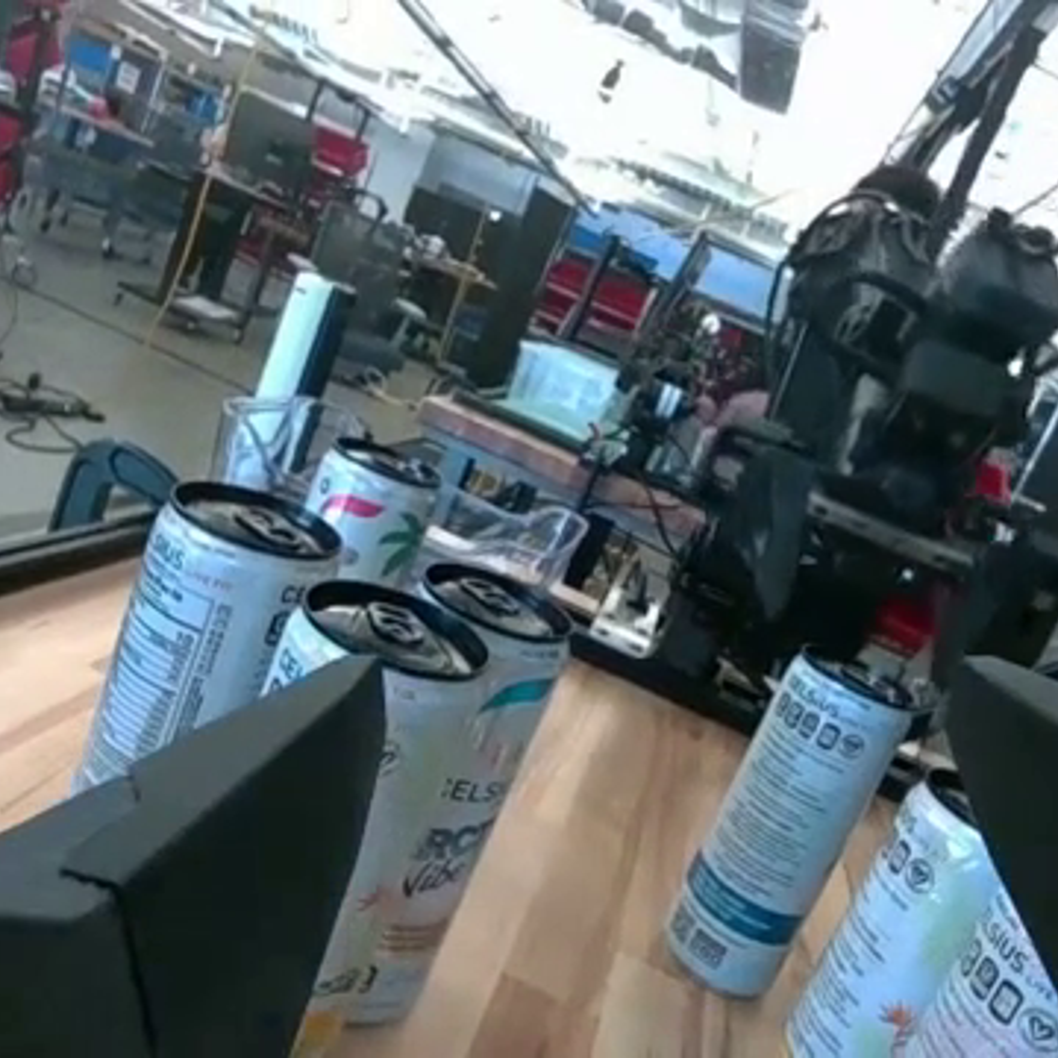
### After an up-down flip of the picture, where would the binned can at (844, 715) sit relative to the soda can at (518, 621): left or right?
Right.

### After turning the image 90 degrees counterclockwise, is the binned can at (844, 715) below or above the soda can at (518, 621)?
Above.

